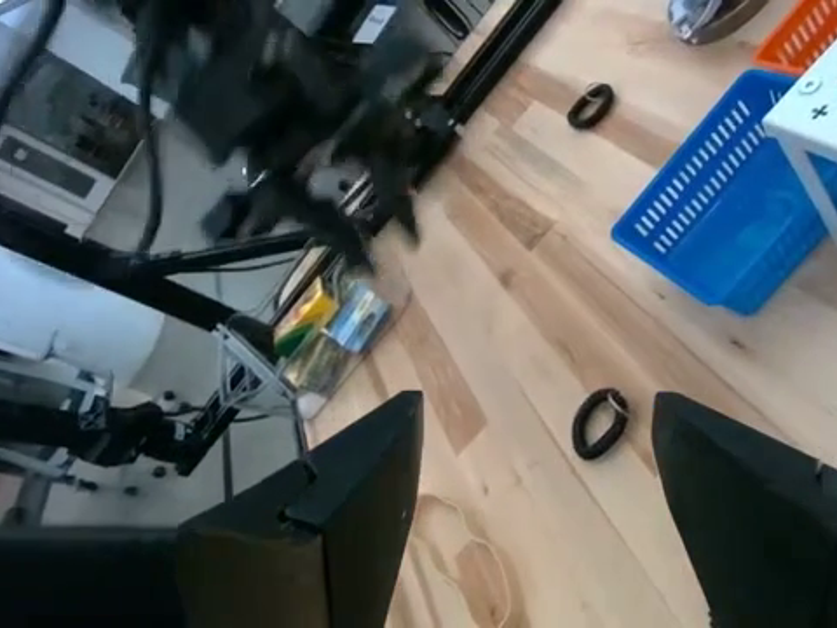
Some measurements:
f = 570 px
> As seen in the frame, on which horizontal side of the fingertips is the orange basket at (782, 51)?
right
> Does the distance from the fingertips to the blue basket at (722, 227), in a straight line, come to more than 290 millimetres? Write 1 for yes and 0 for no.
1
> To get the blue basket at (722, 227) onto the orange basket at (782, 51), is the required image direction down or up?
up
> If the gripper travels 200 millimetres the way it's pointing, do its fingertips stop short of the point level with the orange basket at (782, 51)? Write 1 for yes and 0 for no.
1
